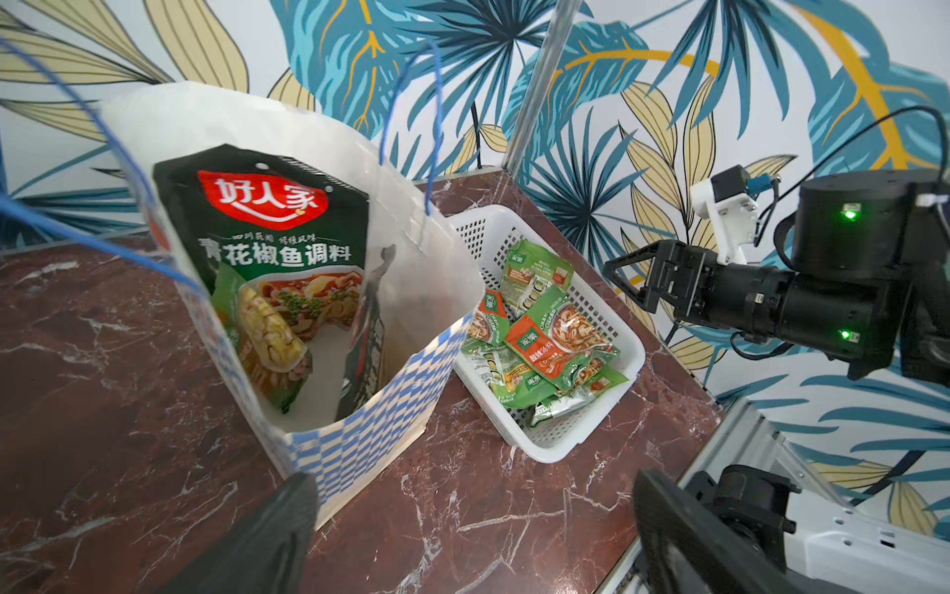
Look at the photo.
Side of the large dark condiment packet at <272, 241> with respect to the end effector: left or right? left
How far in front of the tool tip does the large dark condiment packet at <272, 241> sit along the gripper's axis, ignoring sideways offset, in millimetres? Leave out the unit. 280
